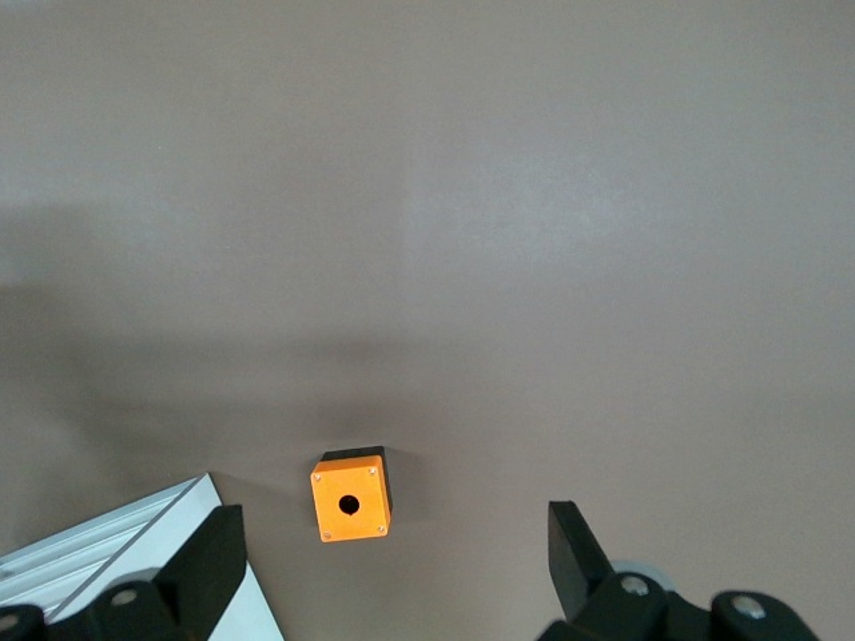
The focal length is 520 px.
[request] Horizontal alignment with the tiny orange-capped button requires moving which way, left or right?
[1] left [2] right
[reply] 1
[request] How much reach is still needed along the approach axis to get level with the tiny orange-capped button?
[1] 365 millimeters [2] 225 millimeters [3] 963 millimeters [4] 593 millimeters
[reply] 1
